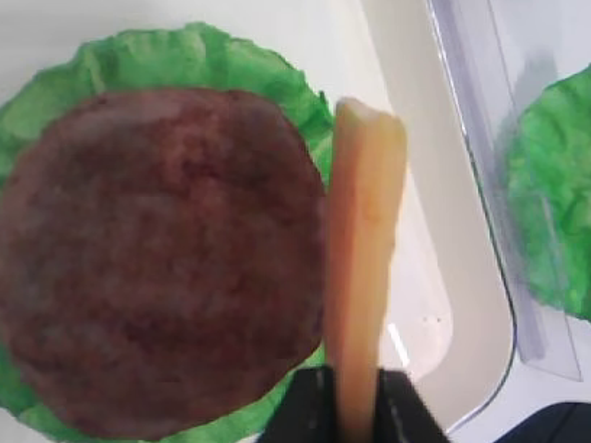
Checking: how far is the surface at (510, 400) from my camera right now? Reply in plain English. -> The surface at (510, 400) sits 29.3 cm from the camera.
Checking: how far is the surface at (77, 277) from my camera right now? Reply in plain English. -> The surface at (77, 277) sits 16.7 cm from the camera.
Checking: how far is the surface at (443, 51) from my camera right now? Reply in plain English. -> The surface at (443, 51) sits 24.0 cm from the camera.
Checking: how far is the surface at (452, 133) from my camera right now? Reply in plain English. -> The surface at (452, 133) sits 24.2 cm from the camera.
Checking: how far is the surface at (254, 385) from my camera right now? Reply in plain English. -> The surface at (254, 385) sits 19.0 cm from the camera.
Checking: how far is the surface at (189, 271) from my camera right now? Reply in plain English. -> The surface at (189, 271) sits 17.9 cm from the camera.
